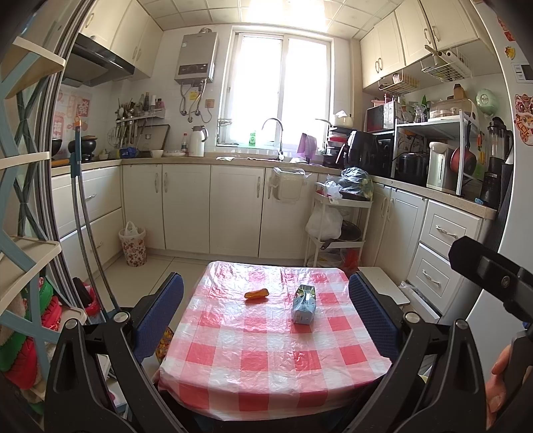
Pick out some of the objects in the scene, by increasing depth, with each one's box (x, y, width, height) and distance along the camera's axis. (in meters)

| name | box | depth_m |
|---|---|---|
| blue tissue pack | [292, 284, 24, 41] | 0.459 |
| orange object | [245, 288, 24, 11] | 0.558 |
| black rice cooker | [394, 152, 35, 34] | 1.081 |
| patterned trash bin | [119, 221, 28, 46] | 1.227 |
| black frying pan | [320, 220, 42, 30] | 1.294 |
| black air fryer | [337, 131, 55, 47] | 1.337 |
| gray water heater | [175, 32, 43, 52] | 1.403 |
| white electric kettle | [188, 125, 21, 32] | 1.626 |

